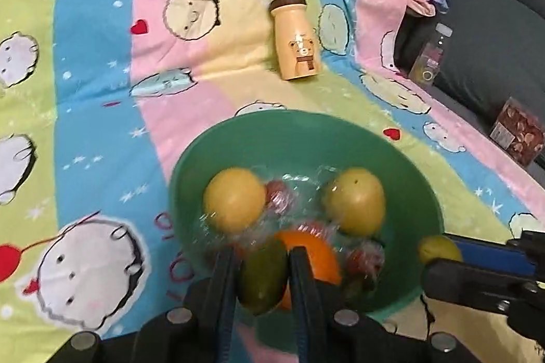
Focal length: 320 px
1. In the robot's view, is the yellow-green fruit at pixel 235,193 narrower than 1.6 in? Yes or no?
No
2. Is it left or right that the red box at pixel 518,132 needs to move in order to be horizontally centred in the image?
Left
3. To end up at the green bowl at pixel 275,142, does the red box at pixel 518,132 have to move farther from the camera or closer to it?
Closer
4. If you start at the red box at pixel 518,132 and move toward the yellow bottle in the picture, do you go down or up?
Up
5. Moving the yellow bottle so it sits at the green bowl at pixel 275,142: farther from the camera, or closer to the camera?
Closer
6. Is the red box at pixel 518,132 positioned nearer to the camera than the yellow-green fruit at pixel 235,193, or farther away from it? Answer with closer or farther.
Farther
